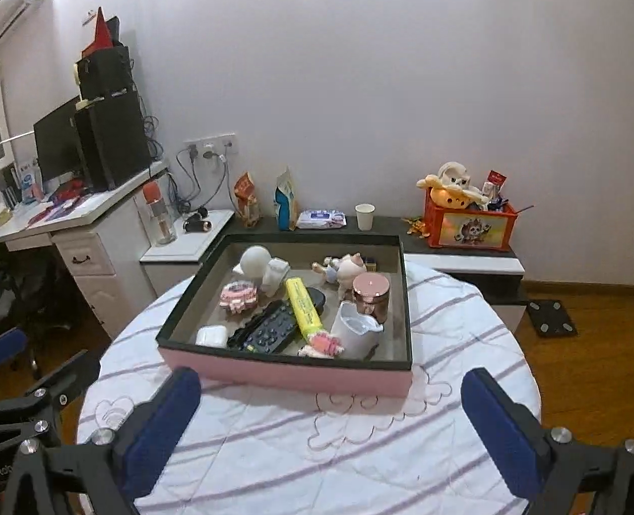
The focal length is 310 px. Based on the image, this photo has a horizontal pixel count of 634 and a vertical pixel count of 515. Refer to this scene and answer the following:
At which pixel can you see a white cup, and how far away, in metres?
(356, 328), 0.325 metres

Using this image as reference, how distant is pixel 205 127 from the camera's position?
3.933 ft

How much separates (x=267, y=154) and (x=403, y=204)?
23.78 inches

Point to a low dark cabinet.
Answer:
[386,230]

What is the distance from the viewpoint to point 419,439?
248mm

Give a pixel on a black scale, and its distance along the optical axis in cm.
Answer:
(551,318), 120.8 cm

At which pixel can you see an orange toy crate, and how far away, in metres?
(471, 224), 1.012 metres

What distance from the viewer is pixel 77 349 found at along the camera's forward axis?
1.313 m

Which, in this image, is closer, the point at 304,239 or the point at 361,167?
the point at 304,239

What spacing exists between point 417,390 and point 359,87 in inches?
42.44

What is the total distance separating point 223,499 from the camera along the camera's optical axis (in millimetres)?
210

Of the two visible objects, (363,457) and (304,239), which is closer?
(363,457)

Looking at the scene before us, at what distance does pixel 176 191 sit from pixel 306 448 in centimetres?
137.8

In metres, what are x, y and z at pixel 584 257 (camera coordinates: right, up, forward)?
(1.442, 0.036, 1.225)

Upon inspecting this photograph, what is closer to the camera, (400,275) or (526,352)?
(400,275)

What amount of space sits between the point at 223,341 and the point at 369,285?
0.616 feet

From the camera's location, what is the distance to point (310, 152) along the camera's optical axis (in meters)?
1.211

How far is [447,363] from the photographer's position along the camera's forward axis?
31.9 centimetres

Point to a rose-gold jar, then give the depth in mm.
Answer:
[372,295], 353 mm

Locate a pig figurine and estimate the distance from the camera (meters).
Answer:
[348,267], 0.402 meters

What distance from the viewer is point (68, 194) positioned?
109.9cm

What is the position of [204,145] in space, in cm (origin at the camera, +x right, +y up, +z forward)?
(-48.9, 49.3, 123.2)

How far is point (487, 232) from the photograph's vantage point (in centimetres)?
101.4
